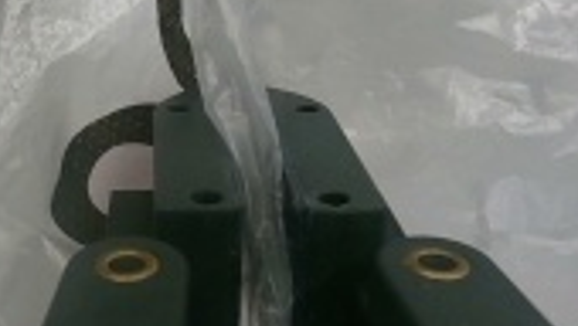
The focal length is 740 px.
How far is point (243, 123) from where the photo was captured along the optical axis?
11.4cm

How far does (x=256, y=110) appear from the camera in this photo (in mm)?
111

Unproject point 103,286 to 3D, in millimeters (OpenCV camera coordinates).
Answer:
(-19, 13, 74)

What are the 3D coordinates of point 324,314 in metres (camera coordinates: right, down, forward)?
(0.004, 0.018, 0.089)

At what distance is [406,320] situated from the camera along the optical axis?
0.07 m

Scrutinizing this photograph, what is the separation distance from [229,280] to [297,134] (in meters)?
0.03

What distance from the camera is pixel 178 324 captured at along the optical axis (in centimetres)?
7.0

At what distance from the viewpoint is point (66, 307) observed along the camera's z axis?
0.231 feet

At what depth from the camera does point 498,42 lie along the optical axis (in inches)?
7.53

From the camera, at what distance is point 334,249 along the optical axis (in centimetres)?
8.7

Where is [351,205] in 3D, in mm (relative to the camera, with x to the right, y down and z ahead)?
(7, 5, 87)

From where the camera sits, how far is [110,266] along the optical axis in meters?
0.08

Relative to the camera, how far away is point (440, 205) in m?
0.19
